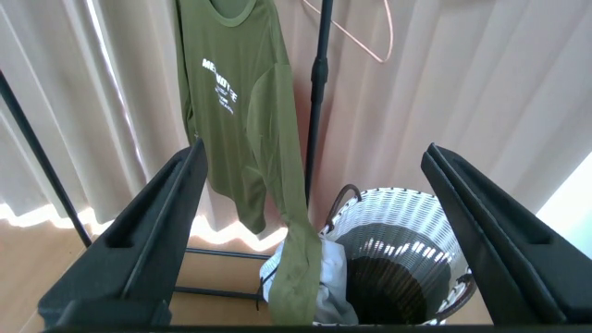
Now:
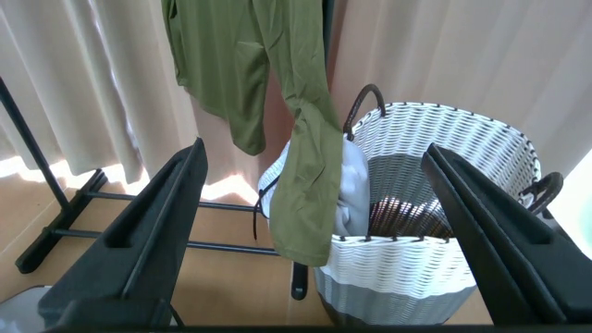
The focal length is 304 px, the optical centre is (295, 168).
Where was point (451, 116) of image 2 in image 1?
[416, 197]
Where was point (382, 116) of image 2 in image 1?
[359, 201]
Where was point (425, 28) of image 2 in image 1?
[398, 118]
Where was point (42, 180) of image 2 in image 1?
[71, 227]
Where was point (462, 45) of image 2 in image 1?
[430, 128]
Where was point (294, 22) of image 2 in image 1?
[285, 183]
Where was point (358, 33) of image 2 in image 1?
[341, 125]
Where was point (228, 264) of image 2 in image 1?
[233, 308]
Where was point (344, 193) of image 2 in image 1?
[324, 280]
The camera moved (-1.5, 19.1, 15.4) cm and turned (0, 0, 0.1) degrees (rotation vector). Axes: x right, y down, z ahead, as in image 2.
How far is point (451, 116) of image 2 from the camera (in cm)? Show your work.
In image 1: (416, 197)
Lens distortion: small
Without the rotation = (416, 197) rotated by (0, 0, -0.1) degrees = (416, 197)
Shift in y = 197 - 116 = 81 px
Pixels from centre = 197 - 168 = 29 px
Depth = (focal length * move down - pixels from centre * move ahead) / shift = (304 * 19.1 - 29 * 15.4) / 81 = (5806.4 - 446.6) / 81 = 5359.8 / 81 = 66.2 cm
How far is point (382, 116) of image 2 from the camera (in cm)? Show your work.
In image 1: (359, 201)
Lens distortion: small
Without the rotation = (359, 201) rotated by (0, 0, -0.1) degrees = (359, 201)
Shift in y = 201 - 116 = 85 px
Pixels from centre = 201 - 168 = 33 px
Depth = (focal length * move down - pixels from centre * move ahead) / shift = (304 * 19.1 - 33 * 15.4) / 85 = (5806.4 - 508.2) / 85 = 5298.2 / 85 = 62.3 cm
